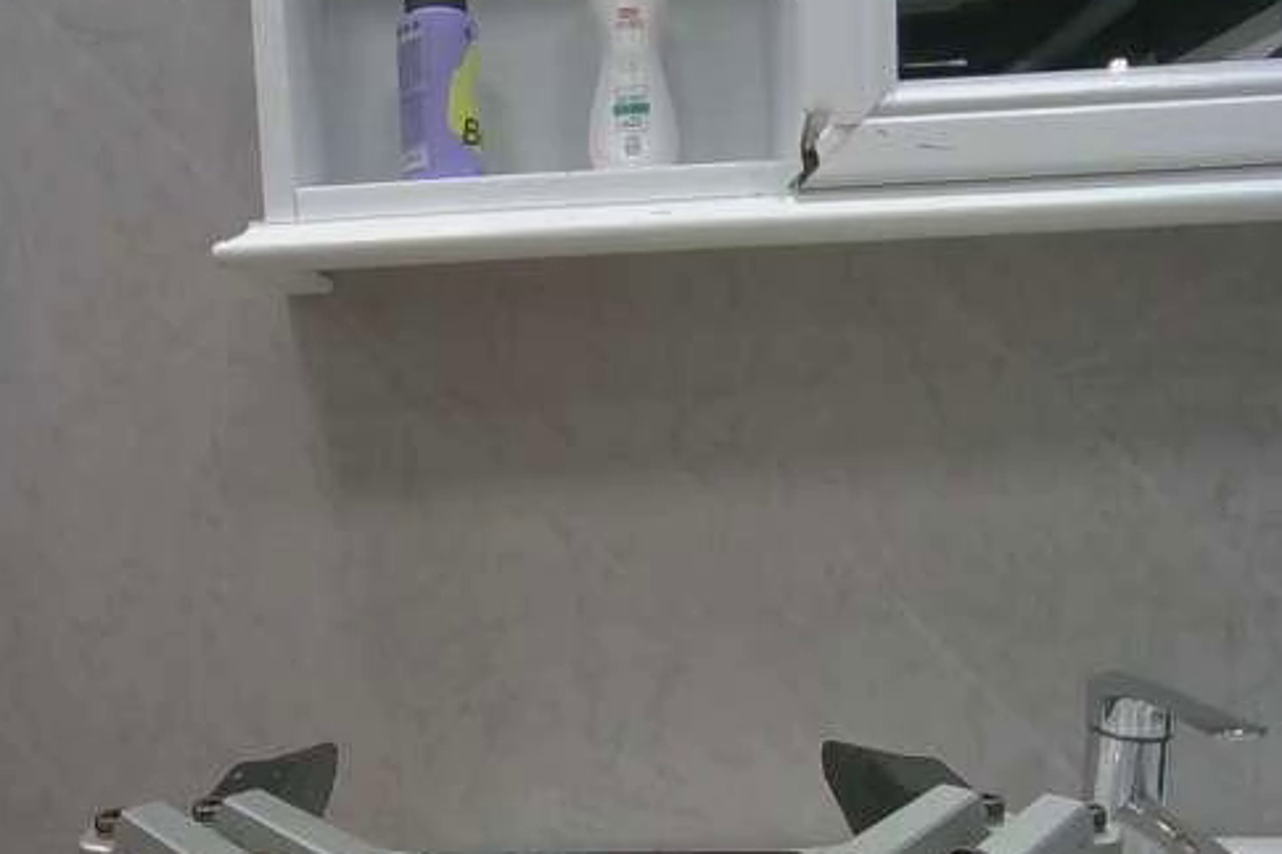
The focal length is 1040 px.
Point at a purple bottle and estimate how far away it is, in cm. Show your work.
Pixel: (437, 33)
Opposite edges: (401, 68), (477, 65)
Size in the image = √((477 − 401)² + (68 − 65)²) = 76 px
Physical size ≈ 4.3 cm
Depth = focal length × physical size ÷ size in the image = 1040 × 4.3 ÷ 76 = 58.8 cm
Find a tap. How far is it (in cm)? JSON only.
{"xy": [1132, 709], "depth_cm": 55.3}
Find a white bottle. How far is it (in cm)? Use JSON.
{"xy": [633, 128], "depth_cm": 56.2}
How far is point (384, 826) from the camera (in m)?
0.685
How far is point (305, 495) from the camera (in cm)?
66.4
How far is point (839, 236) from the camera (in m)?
0.530
